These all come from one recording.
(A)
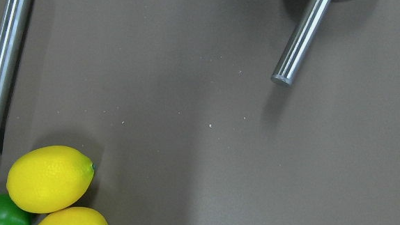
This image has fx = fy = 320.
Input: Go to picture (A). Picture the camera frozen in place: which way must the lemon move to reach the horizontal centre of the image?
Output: Right
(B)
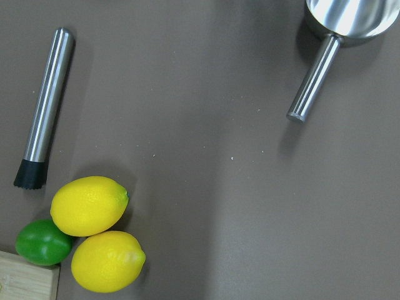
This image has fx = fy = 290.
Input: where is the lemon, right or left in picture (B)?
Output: Left
